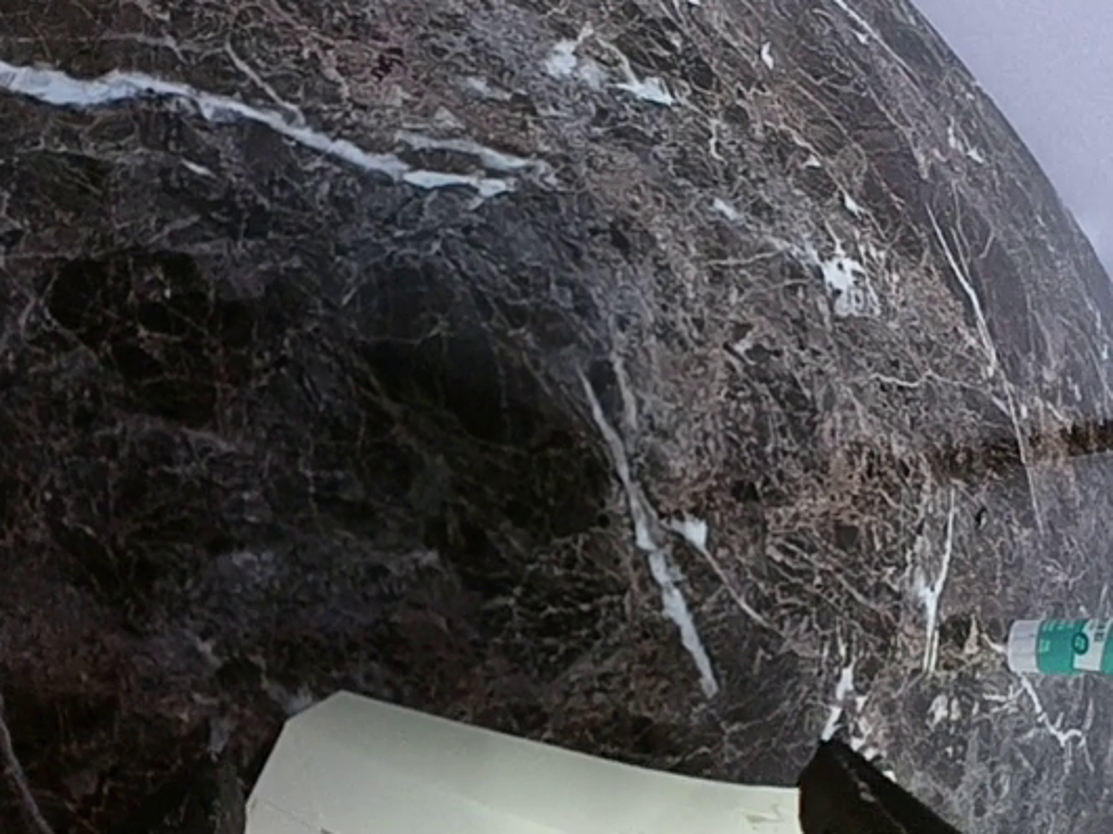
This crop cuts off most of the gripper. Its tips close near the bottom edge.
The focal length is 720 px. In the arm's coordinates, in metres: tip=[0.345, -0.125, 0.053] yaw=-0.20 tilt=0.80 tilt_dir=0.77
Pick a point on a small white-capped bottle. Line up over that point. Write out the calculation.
Small white-capped bottle: pixel (1055, 640)
Spot straight below the gripper: (418, 740)
Error right in the picture ≈ 0.266 m
Error up in the picture ≈ -0.013 m (measured in the arm's xy plane; from this camera angle, the point appears above the landing spot)
Picture right, in the arm's axes = (cos(yaw), sin(yaw)) = (cos(-0.20), sin(-0.20)) = (0.980, -0.199)
Picture up, in the arm's axes = (-sin(yaw), cos(yaw)) = (0.199, 0.980)
Move = error right × picture right + error up × picture up = 0.266 × (0.980, -0.199) + (-0.013) × (0.199, 0.980) = (0.258, -0.066) m
New position = tip + move = (0.345, -0.125) + (0.258, -0.066) = (0.603, -0.191) m
Distance to move = √(0.258² + (-0.066)²) = 0.266 m
Already lined up (within 0.02 m)? 0.266 ≥ 0.02, so no
